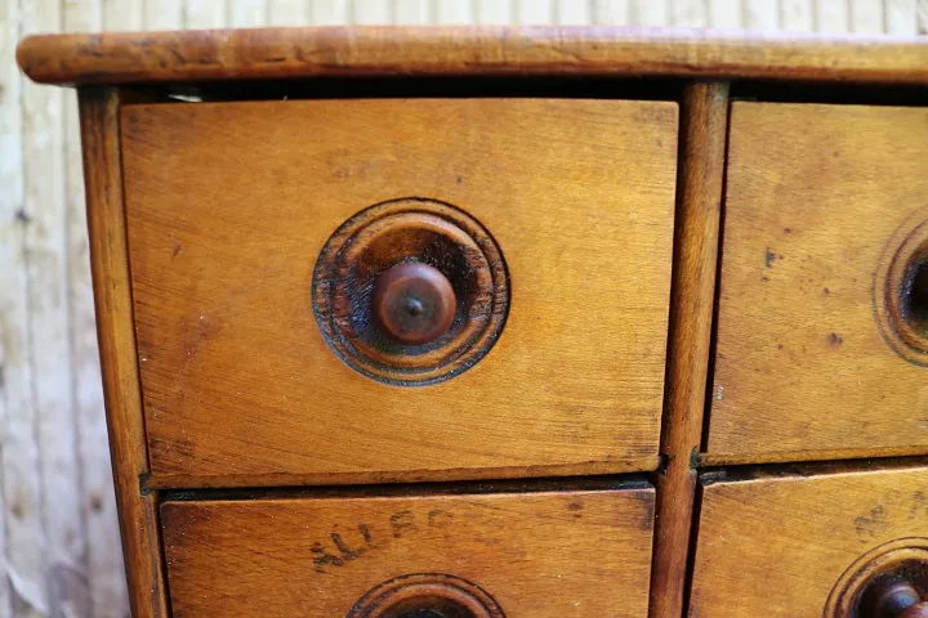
the carved concentric ring near (x=389, y=250)_width: 4.3 cm
the drawer front near (x=268, y=308) estimated length: 11.5 cm
the carved concentric ring near (x=389, y=250) camera range: 17.1 cm
the drawer front near (x=268, y=308) ↔ the carved concentric ring near (x=389, y=250) distance: 2.9 cm
